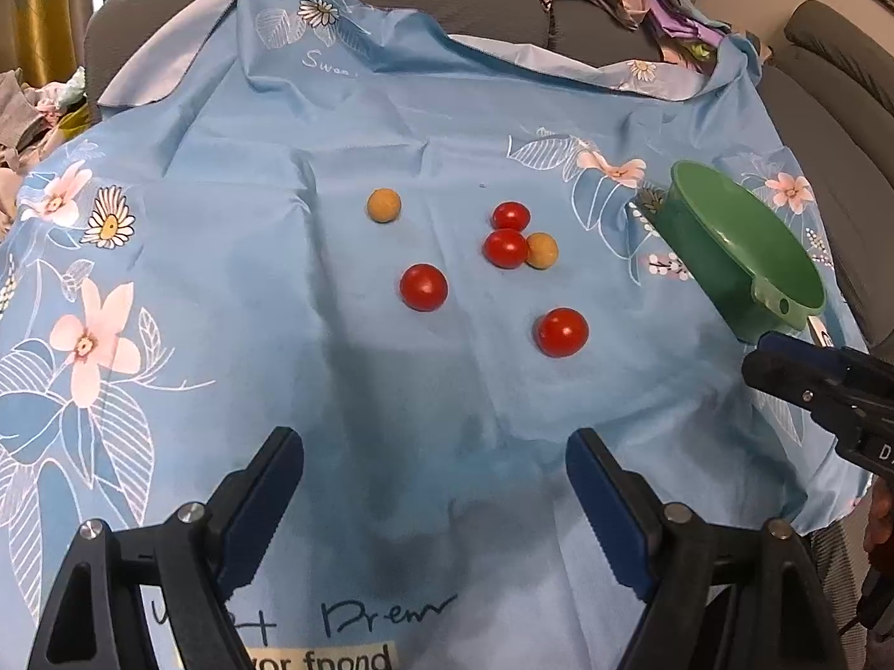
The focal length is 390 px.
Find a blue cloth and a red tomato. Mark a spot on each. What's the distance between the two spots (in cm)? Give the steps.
Blue cloth: pixel (191, 282), depth ≈ 21.3 cm
Red tomato: pixel (560, 334), depth ≈ 22.2 cm
Gap in the image plane ≈ 23.2 cm
Depth gap = 22.2 - 21.3 = 0.9 cm
Total distance = √(gap in the image plane² + depth gap²) = √(23.2² + 0.9²) = 23.2 cm
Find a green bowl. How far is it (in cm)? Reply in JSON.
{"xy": [741, 273], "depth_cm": 22.6}
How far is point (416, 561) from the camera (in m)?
0.13
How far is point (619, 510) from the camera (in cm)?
7.5
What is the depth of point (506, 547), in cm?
14.2
